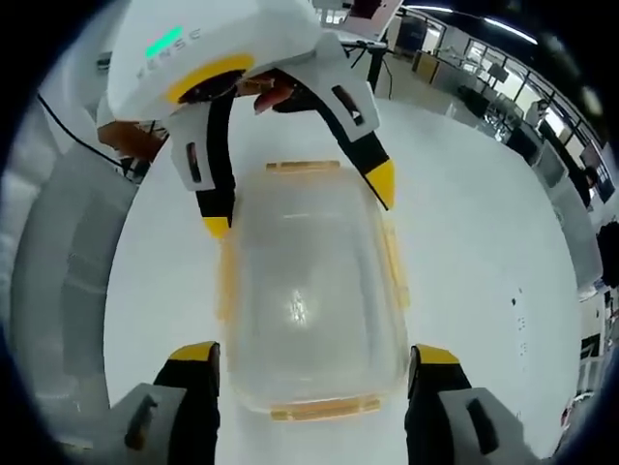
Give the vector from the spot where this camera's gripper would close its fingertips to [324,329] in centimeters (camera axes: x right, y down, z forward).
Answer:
(0.0, 1.4, 3.4)

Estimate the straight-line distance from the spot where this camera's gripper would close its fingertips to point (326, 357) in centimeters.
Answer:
4.4

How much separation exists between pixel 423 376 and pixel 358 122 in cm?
13.1

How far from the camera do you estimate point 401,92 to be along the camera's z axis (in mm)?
1884

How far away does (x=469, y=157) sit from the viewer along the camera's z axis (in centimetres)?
31.7

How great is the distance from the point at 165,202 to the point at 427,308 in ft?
1.169

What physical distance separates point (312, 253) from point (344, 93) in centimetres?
14.2

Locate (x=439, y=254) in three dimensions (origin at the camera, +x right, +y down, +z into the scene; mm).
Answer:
(157, 9, 213)

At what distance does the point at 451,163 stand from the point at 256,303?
39.6 cm

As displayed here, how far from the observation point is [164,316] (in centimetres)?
17.0

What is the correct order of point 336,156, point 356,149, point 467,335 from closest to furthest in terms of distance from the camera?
point 356,149
point 467,335
point 336,156

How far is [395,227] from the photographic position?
0.225 metres

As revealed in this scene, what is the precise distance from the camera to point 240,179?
248 mm

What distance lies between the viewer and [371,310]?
0.173 meters

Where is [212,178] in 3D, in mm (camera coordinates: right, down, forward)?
(-63, -44, 116)

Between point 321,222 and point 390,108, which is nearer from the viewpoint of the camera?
point 321,222

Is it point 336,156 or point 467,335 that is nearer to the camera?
point 467,335

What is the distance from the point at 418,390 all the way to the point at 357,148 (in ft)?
0.418

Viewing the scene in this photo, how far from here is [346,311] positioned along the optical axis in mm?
170

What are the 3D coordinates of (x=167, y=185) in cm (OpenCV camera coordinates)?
(-21.8, -9.4, 24.5)

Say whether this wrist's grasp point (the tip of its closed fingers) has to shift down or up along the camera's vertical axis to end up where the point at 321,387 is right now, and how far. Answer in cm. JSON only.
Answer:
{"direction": "down", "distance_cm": 6.1}

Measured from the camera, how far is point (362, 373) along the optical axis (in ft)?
0.482

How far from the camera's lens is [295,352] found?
0.155 metres

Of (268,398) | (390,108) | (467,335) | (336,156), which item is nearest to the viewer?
(268,398)

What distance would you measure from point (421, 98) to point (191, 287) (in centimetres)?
312.9

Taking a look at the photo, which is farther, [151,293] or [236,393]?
[151,293]

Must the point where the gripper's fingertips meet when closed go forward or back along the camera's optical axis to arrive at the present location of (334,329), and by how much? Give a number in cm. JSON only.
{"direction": "forward", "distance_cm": 3.5}
